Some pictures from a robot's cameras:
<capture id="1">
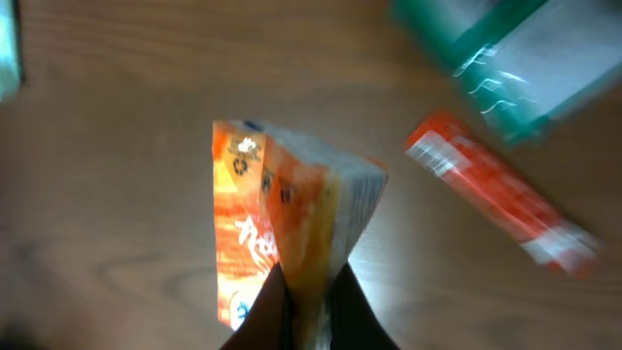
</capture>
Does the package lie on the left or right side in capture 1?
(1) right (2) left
(1) right
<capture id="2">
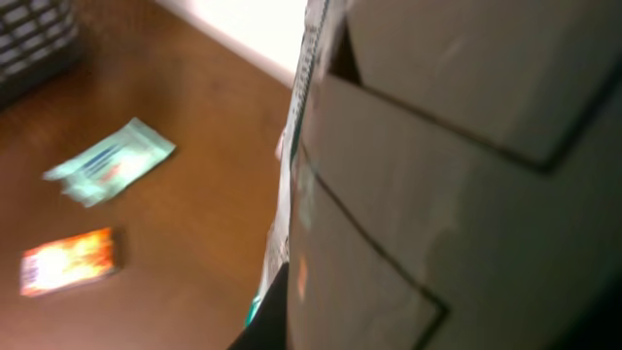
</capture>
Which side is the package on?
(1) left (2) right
(1) left
